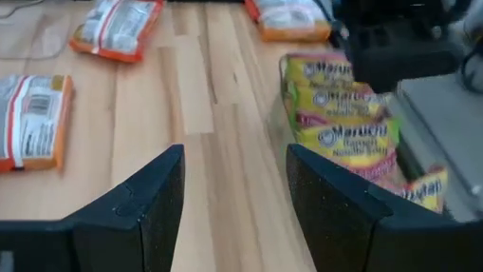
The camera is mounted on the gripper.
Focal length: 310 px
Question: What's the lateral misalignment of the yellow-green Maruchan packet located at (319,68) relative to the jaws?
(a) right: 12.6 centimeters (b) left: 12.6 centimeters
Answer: a

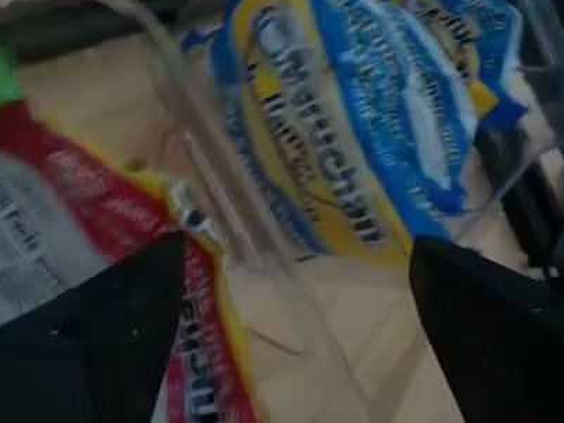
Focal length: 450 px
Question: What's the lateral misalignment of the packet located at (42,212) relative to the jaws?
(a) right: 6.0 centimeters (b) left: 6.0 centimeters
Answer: b

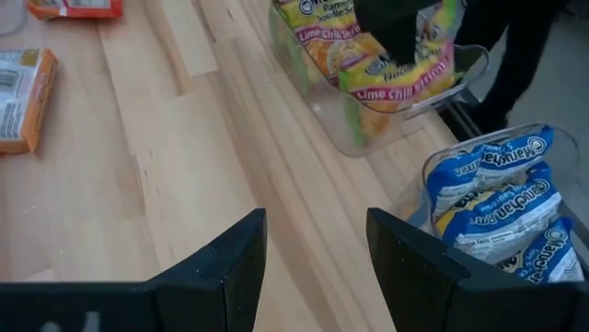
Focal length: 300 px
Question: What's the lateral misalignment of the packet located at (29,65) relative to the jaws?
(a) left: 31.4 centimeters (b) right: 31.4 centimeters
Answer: a

